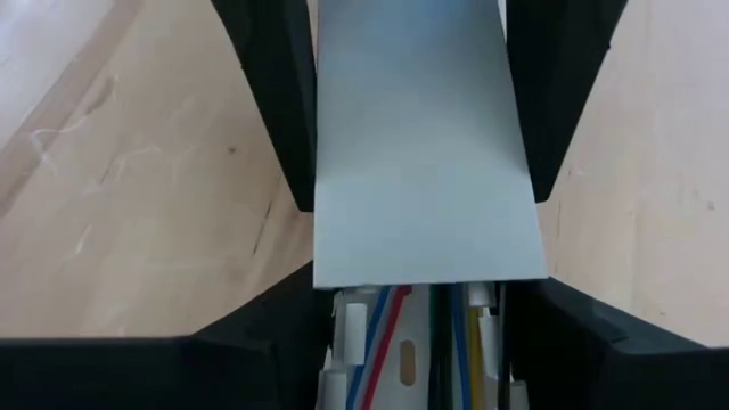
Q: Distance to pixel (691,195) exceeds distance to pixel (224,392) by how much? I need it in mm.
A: Depth difference is 110 mm.
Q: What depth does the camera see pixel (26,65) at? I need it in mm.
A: Around 144 mm.
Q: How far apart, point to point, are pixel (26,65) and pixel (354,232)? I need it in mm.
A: approx 157 mm
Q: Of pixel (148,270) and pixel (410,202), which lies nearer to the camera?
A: Closer: pixel (410,202)
